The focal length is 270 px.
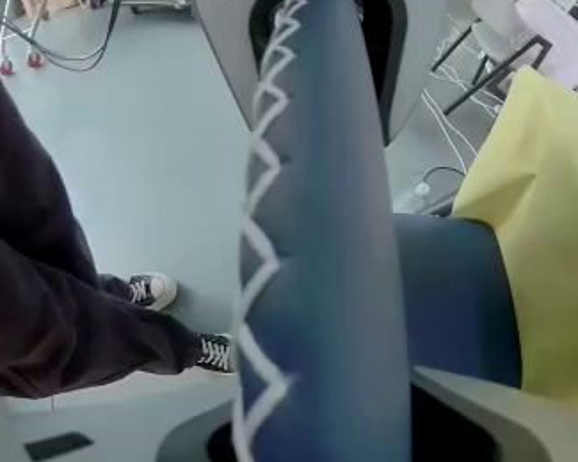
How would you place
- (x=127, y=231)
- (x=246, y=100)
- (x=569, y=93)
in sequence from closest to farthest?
(x=246, y=100) → (x=569, y=93) → (x=127, y=231)

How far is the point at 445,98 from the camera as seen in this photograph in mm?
1360

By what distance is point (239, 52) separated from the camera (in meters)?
0.115

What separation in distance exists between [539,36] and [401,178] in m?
0.930

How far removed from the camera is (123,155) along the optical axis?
1.137 metres

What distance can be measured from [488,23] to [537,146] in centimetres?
119.4

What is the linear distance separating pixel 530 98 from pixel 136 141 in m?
1.399

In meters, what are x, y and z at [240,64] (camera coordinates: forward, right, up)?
(0.120, -0.026, 0.079)

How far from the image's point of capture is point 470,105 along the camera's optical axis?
1344 millimetres

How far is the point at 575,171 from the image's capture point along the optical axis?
0.178 metres

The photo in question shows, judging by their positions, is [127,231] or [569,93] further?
[127,231]

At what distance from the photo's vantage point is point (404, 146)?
3.898 ft

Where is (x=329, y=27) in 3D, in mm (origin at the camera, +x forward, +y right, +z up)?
(90, 12, 80)

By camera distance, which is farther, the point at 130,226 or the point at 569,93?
the point at 130,226

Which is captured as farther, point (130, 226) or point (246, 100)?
point (130, 226)

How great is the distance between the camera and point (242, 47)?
11.4 centimetres

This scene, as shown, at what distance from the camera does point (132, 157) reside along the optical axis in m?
1.136

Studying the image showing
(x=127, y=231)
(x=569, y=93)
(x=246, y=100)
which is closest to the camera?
(x=246, y=100)

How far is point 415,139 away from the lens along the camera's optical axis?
3.967ft

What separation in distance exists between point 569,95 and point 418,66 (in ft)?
1.363

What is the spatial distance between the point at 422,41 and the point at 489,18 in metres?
1.383

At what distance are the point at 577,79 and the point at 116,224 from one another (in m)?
2.034

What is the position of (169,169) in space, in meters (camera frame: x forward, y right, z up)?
(1.126, -0.507, 0.253)
